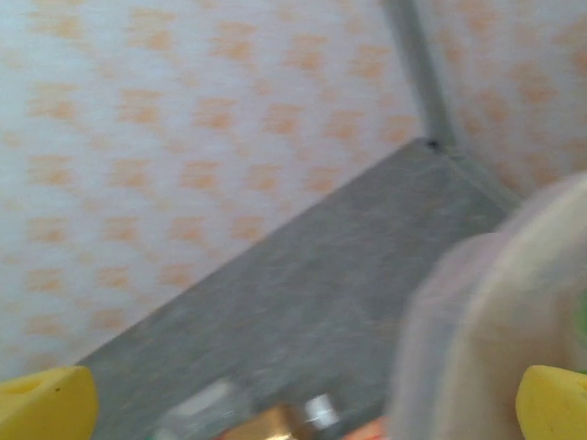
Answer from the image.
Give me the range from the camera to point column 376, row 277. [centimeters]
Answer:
That's 55.0 centimeters.
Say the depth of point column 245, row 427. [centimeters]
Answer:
It's roughly 43.5 centimeters from the lens.
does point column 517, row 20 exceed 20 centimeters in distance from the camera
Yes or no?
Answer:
Yes.
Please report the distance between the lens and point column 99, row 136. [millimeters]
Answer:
The depth is 541 millimeters.
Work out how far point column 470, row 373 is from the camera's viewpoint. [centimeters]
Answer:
That's 14.5 centimeters.
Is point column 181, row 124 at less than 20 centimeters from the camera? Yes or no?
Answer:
No.
